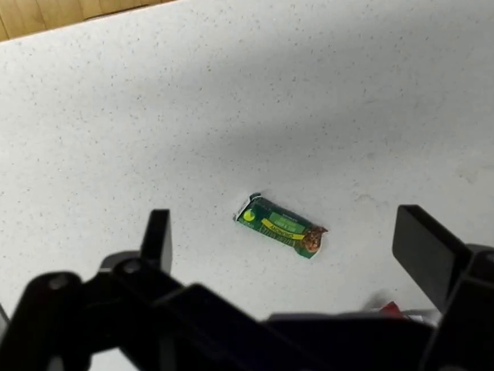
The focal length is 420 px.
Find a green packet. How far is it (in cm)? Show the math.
Position in the image: (262, 216)
Edge pixels: (274, 238), (289, 211)
Span in pixels = sqrt((289 - 274)^2 + (238 - 211)^2) = 31 px
Physical span: about 4.1 cm
Distance = focal length * physical span / span in pixels = 420 * 4.1 / 31 = 55.5 cm
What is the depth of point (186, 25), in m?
0.45
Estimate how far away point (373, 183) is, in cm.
55.2
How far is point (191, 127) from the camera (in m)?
0.50
